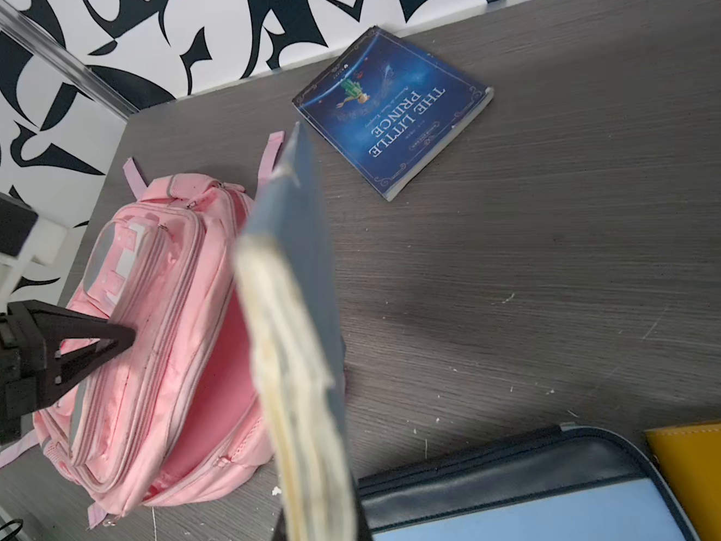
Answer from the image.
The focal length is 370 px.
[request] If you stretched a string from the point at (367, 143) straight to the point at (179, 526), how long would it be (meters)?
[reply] 0.446m
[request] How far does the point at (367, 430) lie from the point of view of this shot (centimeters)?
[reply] 33.2cm
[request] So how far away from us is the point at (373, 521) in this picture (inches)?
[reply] 10.5in
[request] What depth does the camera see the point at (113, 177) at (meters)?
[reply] 0.696m
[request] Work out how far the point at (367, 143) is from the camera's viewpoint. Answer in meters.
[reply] 0.420m
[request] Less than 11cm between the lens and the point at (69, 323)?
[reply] No
